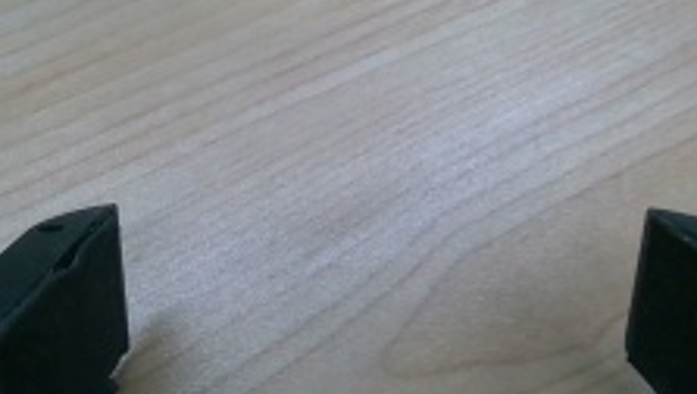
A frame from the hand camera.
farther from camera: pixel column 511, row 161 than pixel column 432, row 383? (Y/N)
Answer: Y
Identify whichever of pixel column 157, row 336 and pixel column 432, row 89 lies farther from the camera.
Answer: pixel column 432, row 89
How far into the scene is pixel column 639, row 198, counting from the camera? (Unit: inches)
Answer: 4.9
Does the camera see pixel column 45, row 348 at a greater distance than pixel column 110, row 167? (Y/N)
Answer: N
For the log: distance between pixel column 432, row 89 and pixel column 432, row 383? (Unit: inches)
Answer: 2.2
